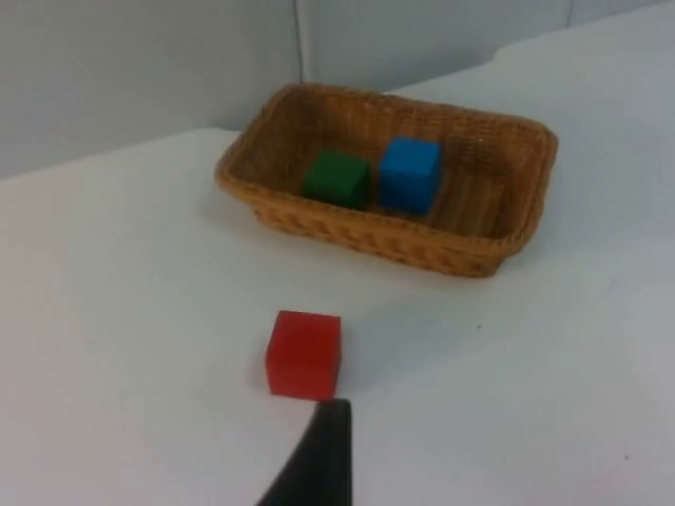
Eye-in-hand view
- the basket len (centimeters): 29.6
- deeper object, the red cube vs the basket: basket
